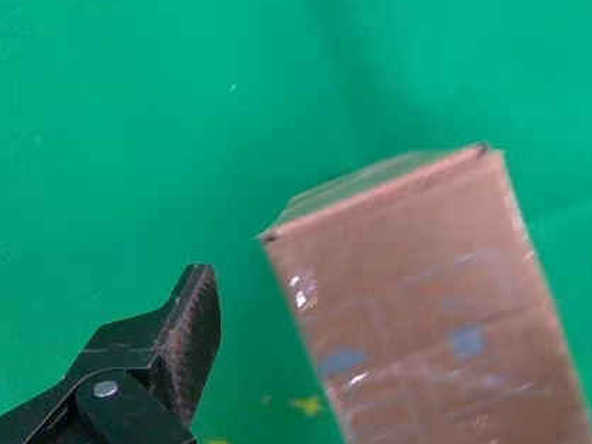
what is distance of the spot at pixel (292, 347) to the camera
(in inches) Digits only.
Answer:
16.6
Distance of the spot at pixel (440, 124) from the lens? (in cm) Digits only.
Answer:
39.5
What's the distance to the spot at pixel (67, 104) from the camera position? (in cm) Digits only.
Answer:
39.1
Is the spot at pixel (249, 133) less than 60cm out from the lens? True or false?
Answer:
True.
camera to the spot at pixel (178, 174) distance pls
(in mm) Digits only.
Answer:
399
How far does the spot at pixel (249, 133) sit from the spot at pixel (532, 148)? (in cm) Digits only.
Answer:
18.5
